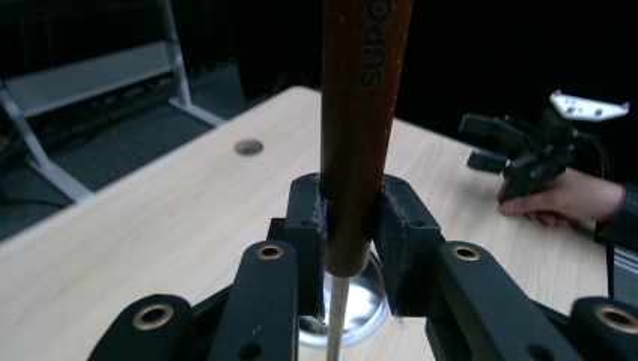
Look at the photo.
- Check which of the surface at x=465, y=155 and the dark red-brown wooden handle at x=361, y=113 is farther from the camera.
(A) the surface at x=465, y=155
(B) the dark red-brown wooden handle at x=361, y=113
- A
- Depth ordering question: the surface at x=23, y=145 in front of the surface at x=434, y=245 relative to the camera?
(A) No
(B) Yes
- A
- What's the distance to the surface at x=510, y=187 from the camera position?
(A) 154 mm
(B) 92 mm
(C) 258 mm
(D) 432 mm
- D
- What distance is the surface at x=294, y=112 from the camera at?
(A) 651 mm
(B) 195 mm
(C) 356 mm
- A
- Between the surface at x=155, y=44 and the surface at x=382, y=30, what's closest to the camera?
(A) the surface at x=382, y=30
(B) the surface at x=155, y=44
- A
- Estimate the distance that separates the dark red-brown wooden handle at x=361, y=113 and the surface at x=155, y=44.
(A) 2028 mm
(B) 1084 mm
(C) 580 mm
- A
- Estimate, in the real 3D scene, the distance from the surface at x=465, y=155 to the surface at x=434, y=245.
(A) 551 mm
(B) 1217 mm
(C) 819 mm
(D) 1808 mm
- A
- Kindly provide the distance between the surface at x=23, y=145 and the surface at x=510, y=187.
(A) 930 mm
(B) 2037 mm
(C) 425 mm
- B
